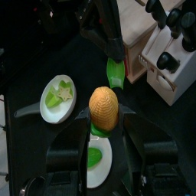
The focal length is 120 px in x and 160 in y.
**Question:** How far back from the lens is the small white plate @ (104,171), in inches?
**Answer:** 10.0 in

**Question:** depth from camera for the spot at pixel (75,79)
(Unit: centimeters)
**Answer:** 37.5 cm

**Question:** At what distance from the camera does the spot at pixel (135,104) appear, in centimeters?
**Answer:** 29.3 cm

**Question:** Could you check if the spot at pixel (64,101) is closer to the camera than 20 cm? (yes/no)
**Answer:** no

